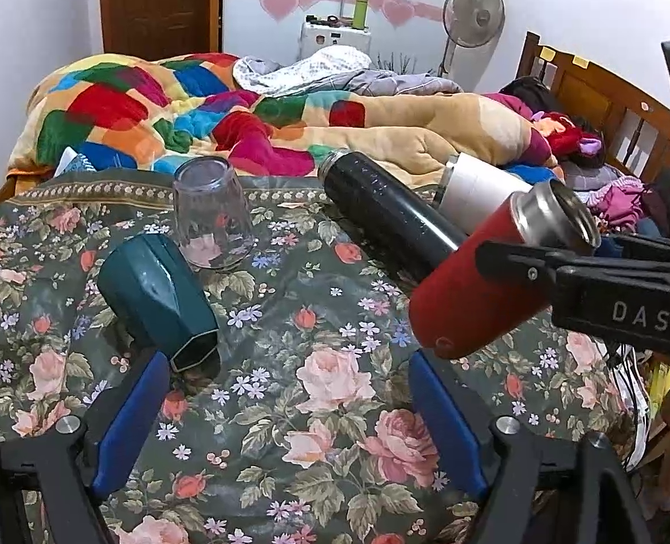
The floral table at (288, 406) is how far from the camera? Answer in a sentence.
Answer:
The camera's distance to the floral table at (288, 406) comes out to 23 cm.
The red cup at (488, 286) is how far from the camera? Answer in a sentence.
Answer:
The camera's distance to the red cup at (488, 286) comes out to 17 cm.
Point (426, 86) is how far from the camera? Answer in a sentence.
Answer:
The camera's distance to point (426, 86) comes out to 77 cm.
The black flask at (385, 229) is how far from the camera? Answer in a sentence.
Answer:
The camera's distance to the black flask at (385, 229) comes out to 31 cm.
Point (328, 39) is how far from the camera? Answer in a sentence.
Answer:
The camera's distance to point (328, 39) comes out to 151 cm.
